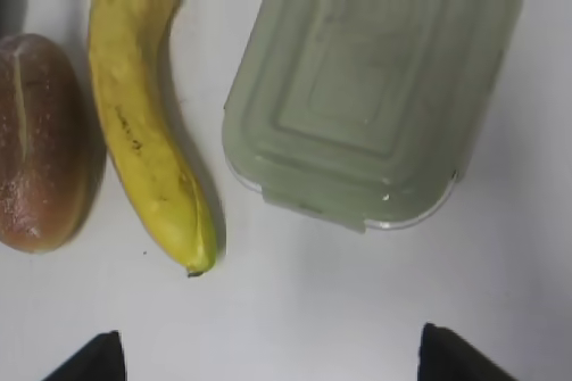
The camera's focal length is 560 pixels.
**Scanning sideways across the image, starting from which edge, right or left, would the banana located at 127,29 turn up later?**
Right.

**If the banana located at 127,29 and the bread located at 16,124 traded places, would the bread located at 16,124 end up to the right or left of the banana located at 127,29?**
Right.

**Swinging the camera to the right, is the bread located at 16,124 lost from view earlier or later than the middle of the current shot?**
Earlier.

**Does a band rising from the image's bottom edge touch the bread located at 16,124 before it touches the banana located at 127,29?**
Yes.

